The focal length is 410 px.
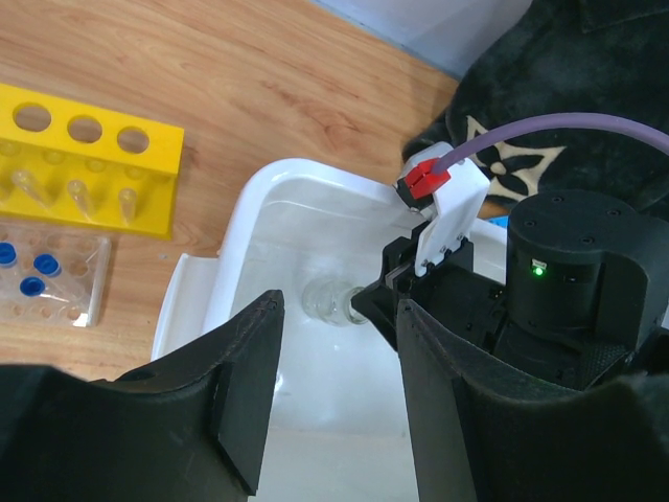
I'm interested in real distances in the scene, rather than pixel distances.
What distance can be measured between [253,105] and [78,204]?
21.2cm

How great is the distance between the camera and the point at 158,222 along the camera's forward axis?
37.7cm

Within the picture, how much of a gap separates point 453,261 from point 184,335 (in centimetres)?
18.9

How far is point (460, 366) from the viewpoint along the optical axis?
8.4cm

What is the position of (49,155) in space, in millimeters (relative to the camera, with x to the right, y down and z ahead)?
(-250, -85, 347)

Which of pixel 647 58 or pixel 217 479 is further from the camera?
pixel 647 58

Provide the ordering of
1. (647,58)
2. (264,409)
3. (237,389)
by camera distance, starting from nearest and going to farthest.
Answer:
(237,389)
(264,409)
(647,58)

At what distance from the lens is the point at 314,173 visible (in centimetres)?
27.4

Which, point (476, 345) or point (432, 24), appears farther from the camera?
point (432, 24)

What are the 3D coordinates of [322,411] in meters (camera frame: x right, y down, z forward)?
(-0.020, 0.168, 0.436)

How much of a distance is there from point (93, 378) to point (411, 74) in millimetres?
510

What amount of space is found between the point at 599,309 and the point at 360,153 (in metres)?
0.358

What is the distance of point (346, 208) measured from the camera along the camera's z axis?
31.9cm

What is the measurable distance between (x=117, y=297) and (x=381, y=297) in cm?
23.8

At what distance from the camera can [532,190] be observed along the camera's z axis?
514mm

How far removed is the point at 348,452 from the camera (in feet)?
1.374

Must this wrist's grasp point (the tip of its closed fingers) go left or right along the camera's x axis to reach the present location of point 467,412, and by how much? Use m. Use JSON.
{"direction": "right", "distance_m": 0.021}

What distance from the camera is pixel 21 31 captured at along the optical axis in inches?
14.27

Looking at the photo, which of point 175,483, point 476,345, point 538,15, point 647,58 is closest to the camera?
point 175,483

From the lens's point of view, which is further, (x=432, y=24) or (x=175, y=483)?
(x=432, y=24)

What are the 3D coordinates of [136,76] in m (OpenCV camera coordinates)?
(-0.202, -0.176, 0.399)

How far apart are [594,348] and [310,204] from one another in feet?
0.687

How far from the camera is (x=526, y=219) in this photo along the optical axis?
0.658 ft

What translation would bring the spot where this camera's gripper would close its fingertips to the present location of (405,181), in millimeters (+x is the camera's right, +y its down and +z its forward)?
(40, -64, 104)

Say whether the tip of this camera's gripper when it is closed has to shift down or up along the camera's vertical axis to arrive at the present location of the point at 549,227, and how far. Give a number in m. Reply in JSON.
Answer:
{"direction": "up", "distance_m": 0.031}

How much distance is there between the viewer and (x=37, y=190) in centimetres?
30.4

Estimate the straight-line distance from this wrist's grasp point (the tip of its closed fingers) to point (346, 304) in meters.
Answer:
0.253
